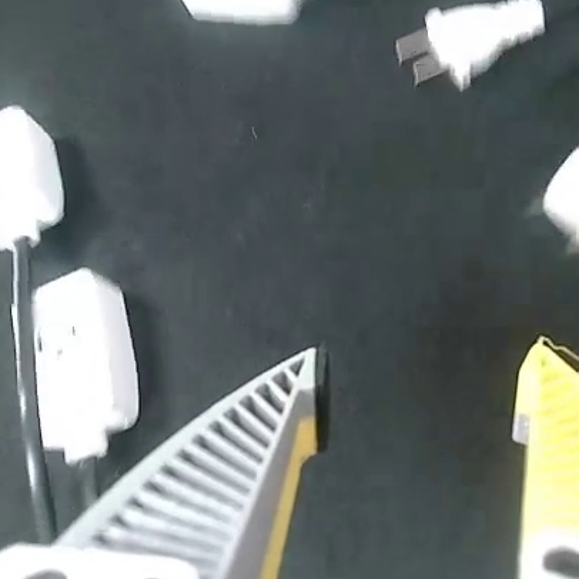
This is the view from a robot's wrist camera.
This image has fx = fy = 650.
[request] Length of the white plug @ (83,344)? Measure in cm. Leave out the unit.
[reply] 5.8
